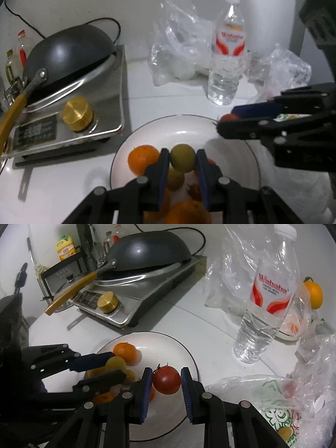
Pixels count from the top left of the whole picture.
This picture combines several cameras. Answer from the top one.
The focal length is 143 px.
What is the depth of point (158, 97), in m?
0.315
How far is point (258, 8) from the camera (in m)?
0.471
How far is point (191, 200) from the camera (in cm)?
11.8
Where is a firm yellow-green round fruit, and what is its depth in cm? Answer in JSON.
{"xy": [183, 158], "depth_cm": 11.0}
